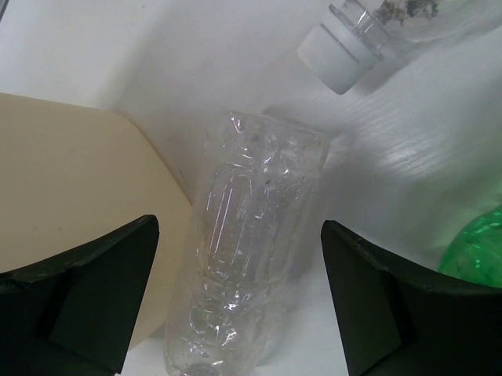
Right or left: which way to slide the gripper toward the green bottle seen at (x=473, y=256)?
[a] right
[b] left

a

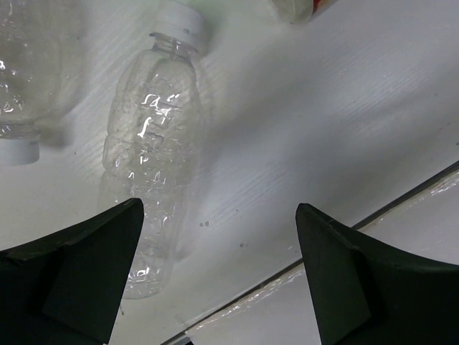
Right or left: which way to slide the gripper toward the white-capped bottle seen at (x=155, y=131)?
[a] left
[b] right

a

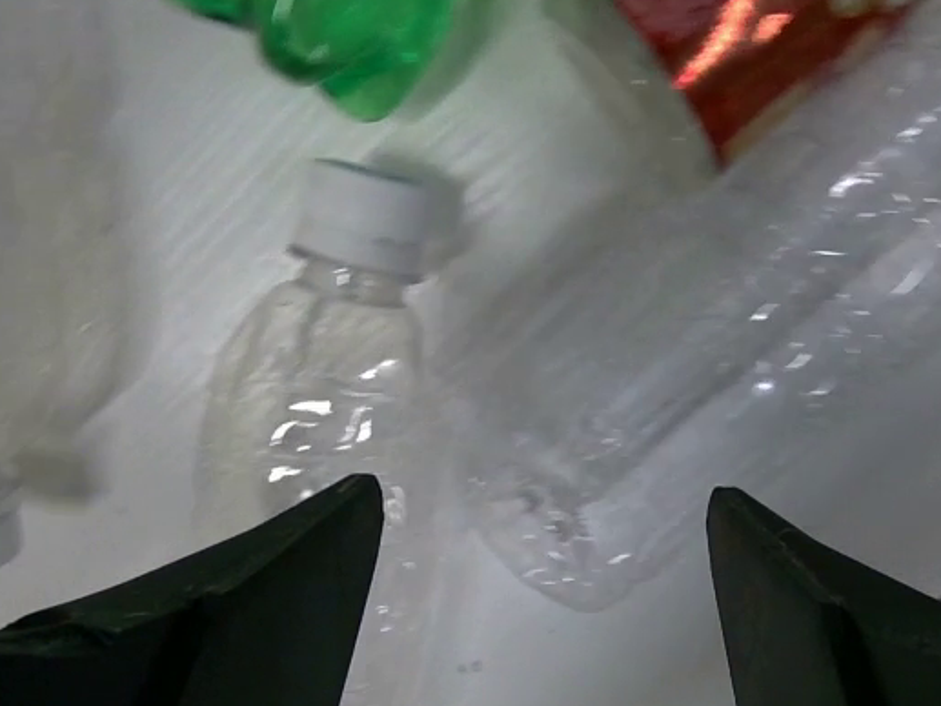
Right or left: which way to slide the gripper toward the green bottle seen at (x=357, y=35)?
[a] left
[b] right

a

